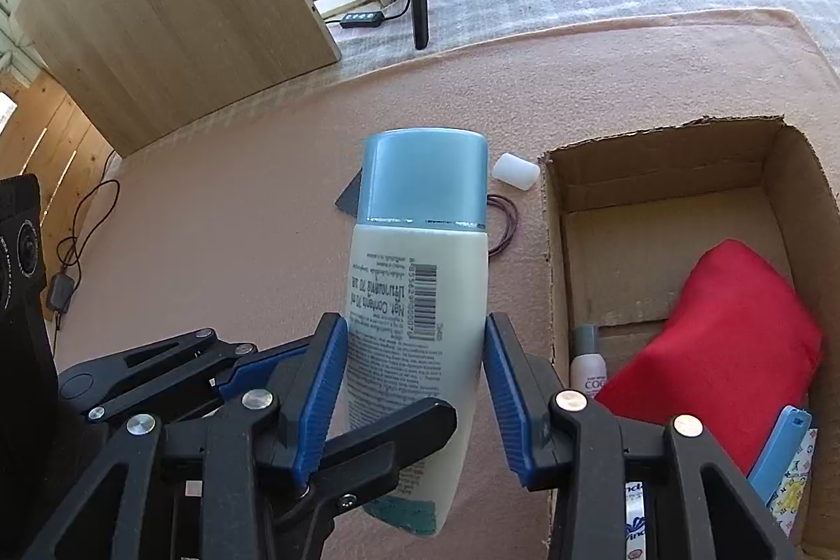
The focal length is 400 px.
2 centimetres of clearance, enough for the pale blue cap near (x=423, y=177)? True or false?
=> false
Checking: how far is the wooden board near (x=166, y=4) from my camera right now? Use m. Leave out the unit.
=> 0.401
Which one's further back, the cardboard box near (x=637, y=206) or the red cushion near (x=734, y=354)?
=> cardboard box
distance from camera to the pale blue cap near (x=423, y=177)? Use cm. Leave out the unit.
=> 11.4
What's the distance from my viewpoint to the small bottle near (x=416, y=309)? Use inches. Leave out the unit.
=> 4.3
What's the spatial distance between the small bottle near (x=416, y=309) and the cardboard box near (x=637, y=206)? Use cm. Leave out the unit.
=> 19.1
